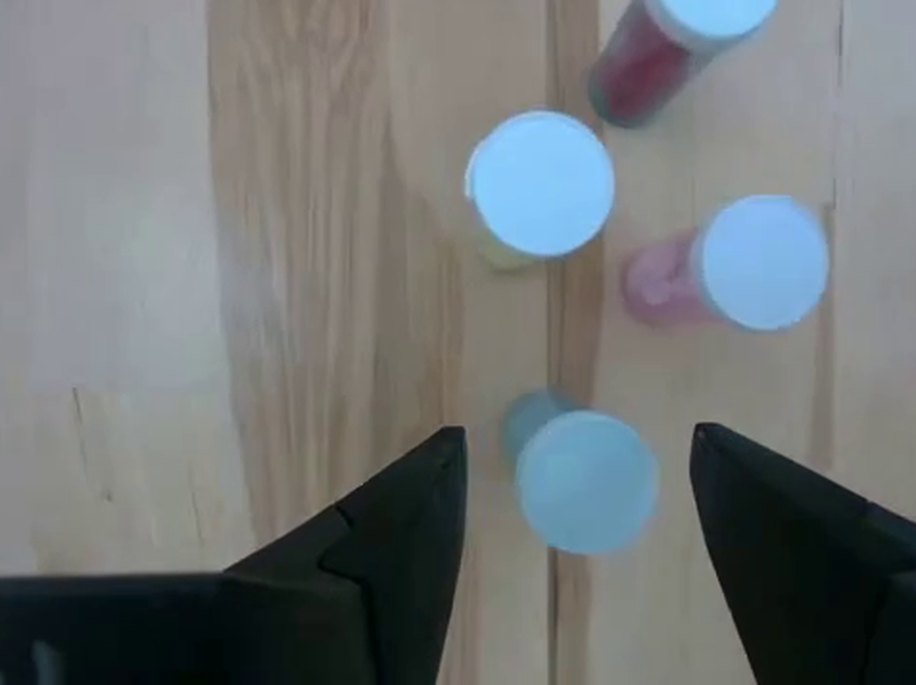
Measure the width of the pale yellow bottle from the image.
Options: 2.6 centimetres | 1.2 centimetres
Answer: 2.6 centimetres
